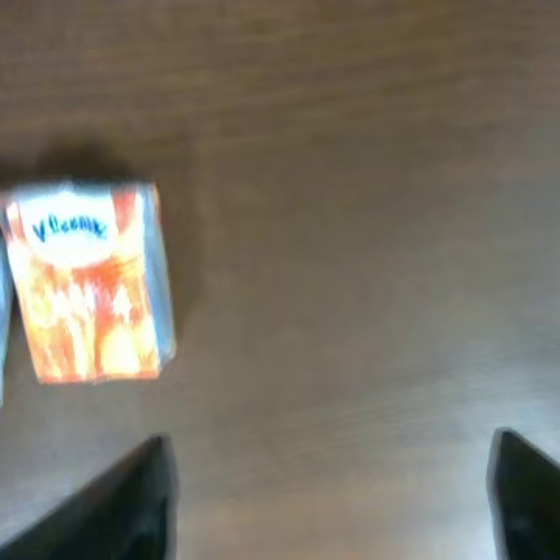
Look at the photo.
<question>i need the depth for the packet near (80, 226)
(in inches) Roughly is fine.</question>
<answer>Maybe 7 in.</answer>
